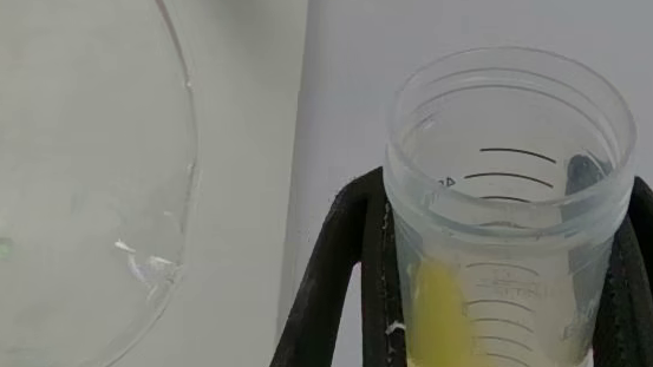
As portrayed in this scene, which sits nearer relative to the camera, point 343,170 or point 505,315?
point 505,315

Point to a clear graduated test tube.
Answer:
(500, 307)

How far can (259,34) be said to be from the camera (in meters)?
0.395

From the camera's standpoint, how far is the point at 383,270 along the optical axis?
10.7cm

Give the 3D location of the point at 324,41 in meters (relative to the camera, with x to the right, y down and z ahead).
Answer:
(0.000, -0.079, 0.442)

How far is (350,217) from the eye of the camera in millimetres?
121

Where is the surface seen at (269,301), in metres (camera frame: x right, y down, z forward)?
(-0.027, 0.059, 0.385)

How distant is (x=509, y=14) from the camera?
39.7 centimetres

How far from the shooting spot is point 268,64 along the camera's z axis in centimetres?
40.1

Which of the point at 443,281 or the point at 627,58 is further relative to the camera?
the point at 627,58

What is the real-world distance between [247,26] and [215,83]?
0.043 meters

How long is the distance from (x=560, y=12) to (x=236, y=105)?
0.169 m

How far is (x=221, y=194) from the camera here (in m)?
0.353

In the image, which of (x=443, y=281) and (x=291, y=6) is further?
(x=291, y=6)

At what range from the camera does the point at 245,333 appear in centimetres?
36.2

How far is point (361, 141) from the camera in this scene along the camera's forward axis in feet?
1.350

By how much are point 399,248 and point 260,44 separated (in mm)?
297
